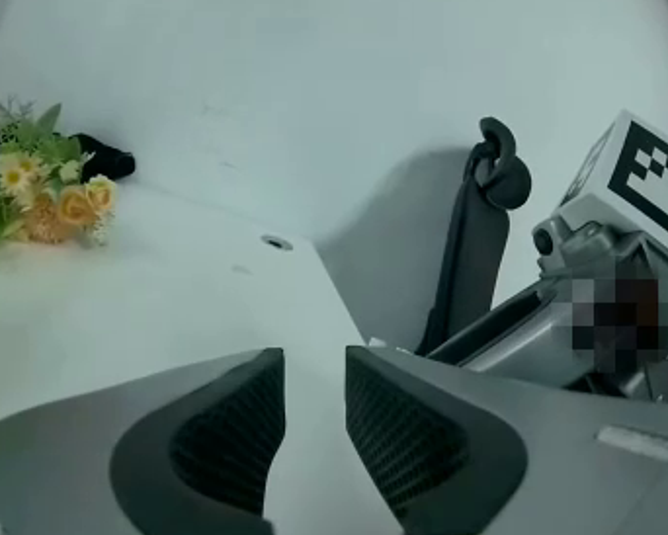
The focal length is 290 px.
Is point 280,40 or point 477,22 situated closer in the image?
point 280,40

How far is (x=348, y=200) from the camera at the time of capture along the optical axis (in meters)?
0.688

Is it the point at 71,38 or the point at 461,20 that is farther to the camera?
the point at 461,20

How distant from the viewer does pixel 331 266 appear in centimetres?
74.8

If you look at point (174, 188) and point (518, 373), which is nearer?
point (518, 373)

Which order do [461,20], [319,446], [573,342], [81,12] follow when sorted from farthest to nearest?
[461,20]
[81,12]
[319,446]
[573,342]

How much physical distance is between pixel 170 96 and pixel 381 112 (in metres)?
0.477

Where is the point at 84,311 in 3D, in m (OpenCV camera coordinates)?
(-0.211, 0.048, 0.210)

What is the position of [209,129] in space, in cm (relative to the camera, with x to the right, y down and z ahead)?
(-26.3, -28.3, 54.2)

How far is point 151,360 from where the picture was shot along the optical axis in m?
0.209

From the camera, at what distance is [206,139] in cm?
54.9

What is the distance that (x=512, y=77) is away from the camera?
2.181 feet

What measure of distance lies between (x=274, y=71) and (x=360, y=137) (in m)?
0.246

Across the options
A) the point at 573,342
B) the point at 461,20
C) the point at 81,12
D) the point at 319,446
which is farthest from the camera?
the point at 461,20

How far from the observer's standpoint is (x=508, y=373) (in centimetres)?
11.6

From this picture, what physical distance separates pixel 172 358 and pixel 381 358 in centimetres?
19.2

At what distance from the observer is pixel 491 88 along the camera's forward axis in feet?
2.177

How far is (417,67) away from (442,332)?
1.966 feet

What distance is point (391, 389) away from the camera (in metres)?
0.084

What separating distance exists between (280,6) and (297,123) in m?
0.267

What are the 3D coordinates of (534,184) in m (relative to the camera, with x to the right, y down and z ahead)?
(0.651, -0.241, 0.828)

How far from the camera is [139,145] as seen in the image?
515 millimetres

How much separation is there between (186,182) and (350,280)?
46.7cm
